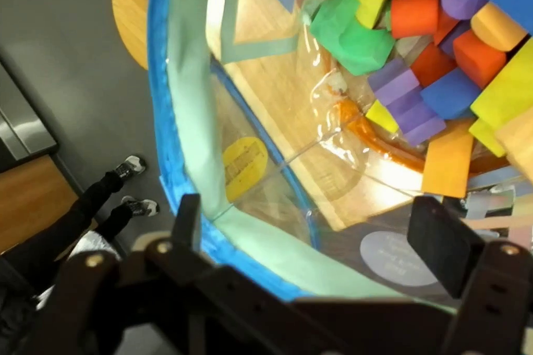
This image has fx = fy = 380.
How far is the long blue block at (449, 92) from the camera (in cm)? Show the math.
True size: about 3.6 cm
Edges: (437, 80), (466, 109)
Size in the image = sqrt((466 - 437)^2 + (109 - 80)^2) = 41 px
Depth = focal length * true size / size in the image = 380 * 3.6 / 41 = 33.4 cm
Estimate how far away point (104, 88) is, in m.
2.07
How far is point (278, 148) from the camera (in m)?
0.52
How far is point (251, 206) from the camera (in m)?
0.34
